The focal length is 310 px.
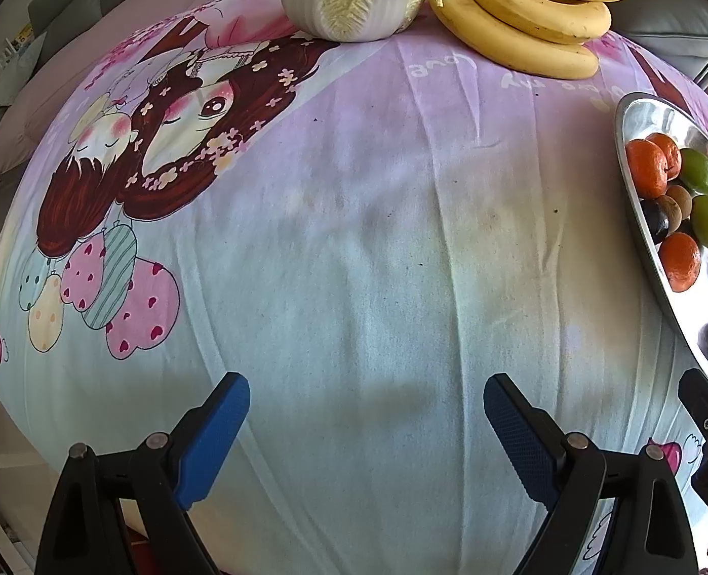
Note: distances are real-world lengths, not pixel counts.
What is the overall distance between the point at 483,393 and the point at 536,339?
0.116 ft

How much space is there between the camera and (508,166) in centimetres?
14.9

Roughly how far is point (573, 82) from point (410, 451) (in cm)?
29.0

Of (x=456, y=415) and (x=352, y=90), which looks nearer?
(x=456, y=415)

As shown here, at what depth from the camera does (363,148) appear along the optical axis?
0.522 ft

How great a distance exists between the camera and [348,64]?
0.18 meters

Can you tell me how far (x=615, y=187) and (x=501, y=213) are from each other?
3.70 inches

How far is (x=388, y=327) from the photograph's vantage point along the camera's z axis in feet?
0.44

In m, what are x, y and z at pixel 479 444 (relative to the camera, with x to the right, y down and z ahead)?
(0.055, 0.069, 0.116)

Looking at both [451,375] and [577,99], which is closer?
[451,375]

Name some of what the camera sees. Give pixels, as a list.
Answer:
- bananas (523, 19)
- bowl (634, 196)

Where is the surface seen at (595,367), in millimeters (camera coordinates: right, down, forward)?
(119, 39, 115)

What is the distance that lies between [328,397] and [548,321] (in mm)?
108

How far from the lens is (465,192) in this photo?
0.15m

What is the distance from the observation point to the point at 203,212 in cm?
16.1

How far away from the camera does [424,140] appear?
156 mm

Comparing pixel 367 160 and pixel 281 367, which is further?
pixel 367 160

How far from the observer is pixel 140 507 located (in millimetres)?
42
